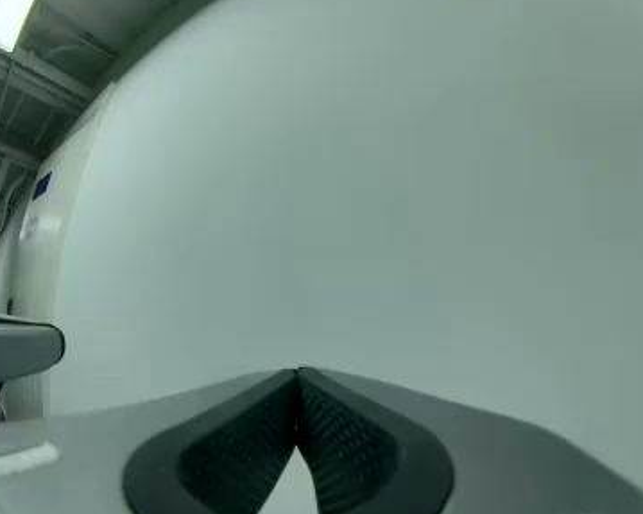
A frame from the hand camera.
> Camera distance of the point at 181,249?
About 0.393 m
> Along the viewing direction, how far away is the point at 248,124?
About 0.389 m
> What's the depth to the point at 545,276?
About 0.209 m
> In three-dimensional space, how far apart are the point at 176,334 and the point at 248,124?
About 0.344 m
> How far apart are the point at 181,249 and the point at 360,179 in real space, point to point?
About 0.293 m
